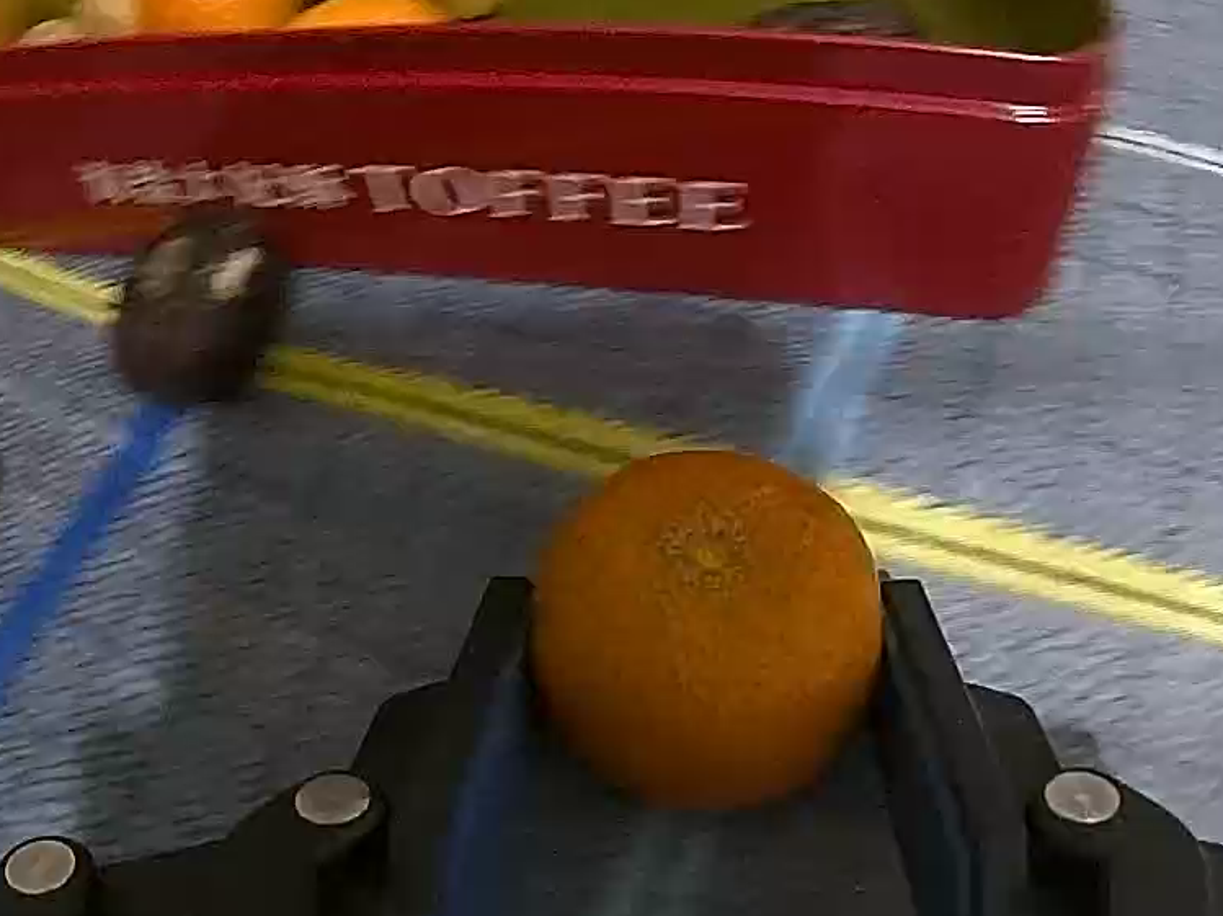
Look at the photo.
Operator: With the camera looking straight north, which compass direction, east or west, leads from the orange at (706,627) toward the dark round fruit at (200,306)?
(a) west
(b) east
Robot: (a)
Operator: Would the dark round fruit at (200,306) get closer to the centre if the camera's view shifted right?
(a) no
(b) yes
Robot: (a)
